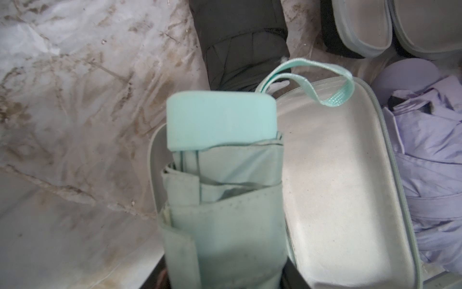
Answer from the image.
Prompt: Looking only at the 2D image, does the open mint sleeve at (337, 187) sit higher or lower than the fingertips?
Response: higher

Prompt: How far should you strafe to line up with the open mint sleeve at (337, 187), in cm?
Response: right by 9.1 cm

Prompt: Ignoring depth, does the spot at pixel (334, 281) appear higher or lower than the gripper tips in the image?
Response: lower

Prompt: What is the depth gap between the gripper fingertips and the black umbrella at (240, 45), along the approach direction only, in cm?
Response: 6.9 cm

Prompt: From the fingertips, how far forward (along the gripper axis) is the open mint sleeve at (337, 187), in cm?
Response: 4.5 cm

